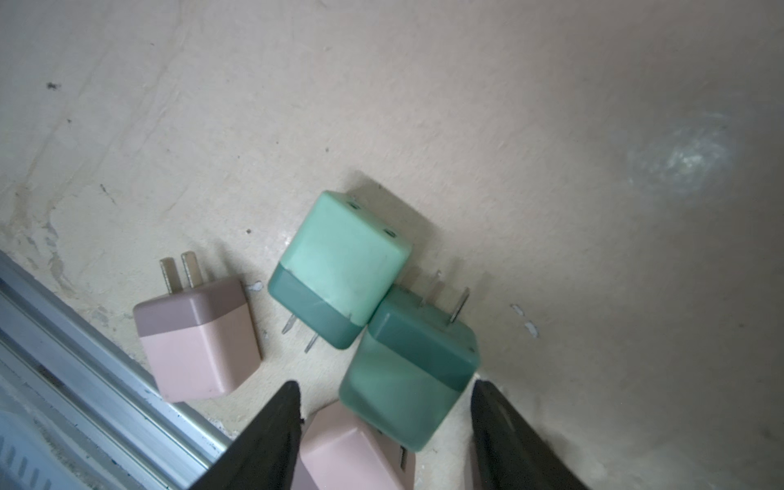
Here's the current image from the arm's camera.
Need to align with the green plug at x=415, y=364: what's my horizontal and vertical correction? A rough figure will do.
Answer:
right by 1 cm, then up by 1 cm
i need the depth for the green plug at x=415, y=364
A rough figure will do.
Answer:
10 cm
